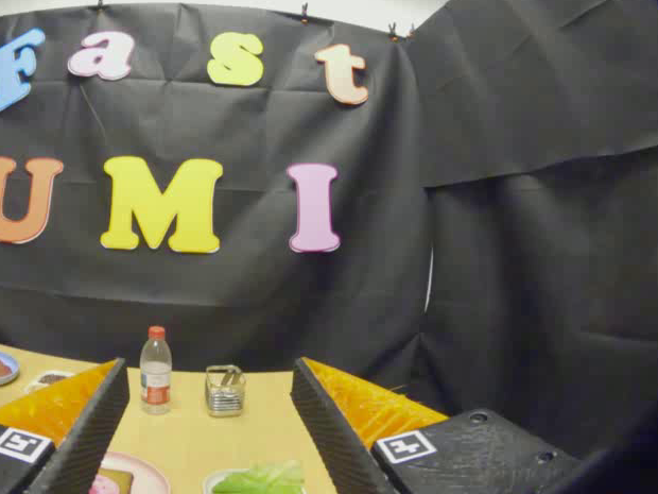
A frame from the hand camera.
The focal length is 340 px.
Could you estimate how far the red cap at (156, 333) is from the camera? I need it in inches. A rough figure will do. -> ~22 inches
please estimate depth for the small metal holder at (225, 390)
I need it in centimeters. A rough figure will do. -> ~62 centimeters
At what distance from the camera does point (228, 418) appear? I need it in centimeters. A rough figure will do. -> ~62 centimeters
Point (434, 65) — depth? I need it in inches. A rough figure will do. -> ~42 inches
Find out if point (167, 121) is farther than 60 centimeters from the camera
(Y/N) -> Y
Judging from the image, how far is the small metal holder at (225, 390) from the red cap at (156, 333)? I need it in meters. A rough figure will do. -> ~0.20 meters
